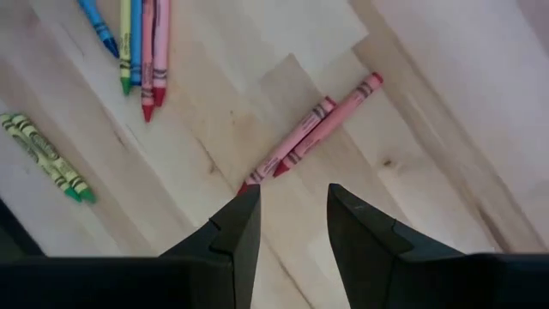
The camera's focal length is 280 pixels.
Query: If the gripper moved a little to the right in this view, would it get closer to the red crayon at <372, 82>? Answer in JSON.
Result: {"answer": "yes"}
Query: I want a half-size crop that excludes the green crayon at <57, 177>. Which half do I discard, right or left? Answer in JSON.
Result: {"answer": "left"}
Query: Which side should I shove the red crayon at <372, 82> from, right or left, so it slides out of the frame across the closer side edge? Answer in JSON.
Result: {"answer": "left"}
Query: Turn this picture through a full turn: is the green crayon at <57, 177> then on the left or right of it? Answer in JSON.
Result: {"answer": "left"}
